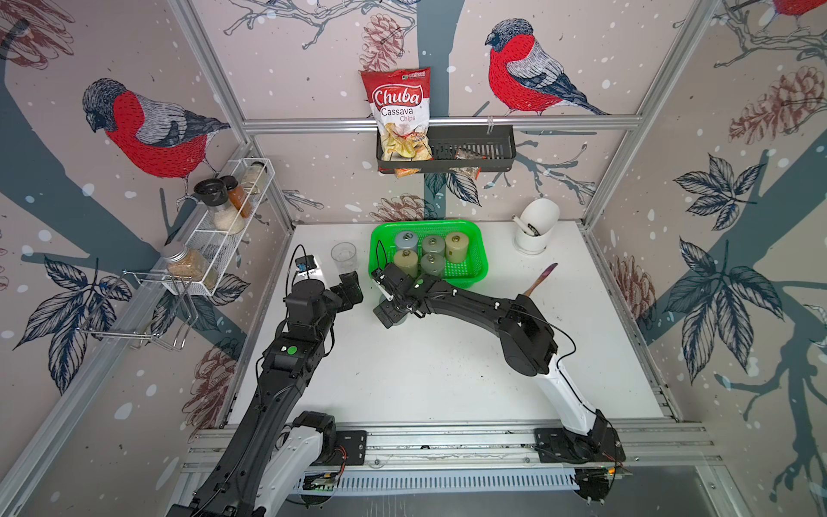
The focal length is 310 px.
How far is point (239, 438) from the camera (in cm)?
43.5
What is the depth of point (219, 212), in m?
0.74
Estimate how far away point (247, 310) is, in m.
0.98
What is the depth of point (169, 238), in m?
0.71
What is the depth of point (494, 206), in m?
1.24
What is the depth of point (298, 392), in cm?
50.2
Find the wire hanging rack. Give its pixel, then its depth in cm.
(178, 277), 60.8 cm
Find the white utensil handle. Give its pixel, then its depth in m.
(526, 228), 1.061 m
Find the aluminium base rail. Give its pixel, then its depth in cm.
(449, 446), 75.7 cm
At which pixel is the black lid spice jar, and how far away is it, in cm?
(213, 193), 68.9 cm
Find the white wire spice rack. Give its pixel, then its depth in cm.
(196, 265), 62.3 cm
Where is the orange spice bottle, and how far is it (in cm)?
(236, 194), 76.3 cm
